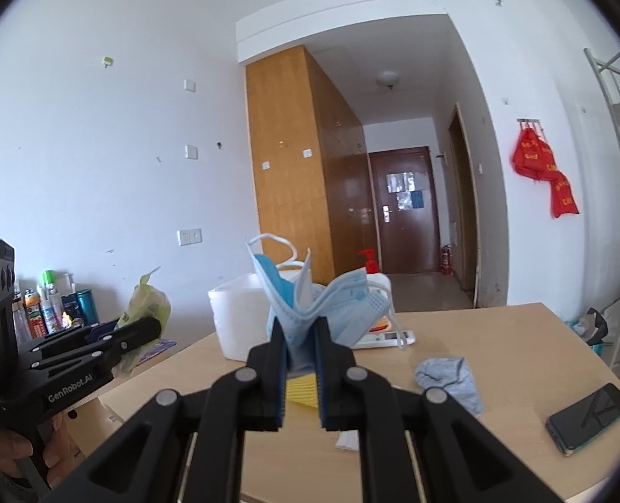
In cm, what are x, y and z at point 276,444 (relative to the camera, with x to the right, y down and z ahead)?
(-4.0, 24.9, 26.8)

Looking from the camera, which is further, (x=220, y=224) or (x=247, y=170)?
(x=247, y=170)

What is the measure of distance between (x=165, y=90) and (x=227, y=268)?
1.25 meters

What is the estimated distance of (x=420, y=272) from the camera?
4.03 meters

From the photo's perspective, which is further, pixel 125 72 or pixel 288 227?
pixel 288 227

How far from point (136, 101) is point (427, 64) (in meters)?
2.62

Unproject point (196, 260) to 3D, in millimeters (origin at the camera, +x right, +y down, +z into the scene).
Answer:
(-670, 50, 1440)

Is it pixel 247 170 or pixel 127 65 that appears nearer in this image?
pixel 127 65

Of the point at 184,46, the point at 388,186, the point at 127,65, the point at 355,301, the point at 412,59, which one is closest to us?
the point at 355,301

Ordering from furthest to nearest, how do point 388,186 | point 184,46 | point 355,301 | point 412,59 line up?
1. point 388,186
2. point 412,59
3. point 184,46
4. point 355,301

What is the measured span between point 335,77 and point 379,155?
6.162 ft

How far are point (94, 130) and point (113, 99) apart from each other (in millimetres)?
214

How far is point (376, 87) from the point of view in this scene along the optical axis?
2.63m

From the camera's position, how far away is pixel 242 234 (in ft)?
6.16

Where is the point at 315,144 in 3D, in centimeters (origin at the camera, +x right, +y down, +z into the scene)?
(4.2, -79.0, 182.4)

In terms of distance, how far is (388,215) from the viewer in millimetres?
4108

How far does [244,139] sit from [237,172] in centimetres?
33.3

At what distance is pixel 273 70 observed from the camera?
1833 millimetres

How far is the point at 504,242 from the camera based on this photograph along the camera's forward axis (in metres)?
1.42

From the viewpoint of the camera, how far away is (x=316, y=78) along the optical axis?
6.313ft

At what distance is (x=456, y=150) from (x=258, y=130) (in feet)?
7.27

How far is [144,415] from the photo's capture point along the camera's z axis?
5.1 centimetres

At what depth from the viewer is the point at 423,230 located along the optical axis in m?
3.93
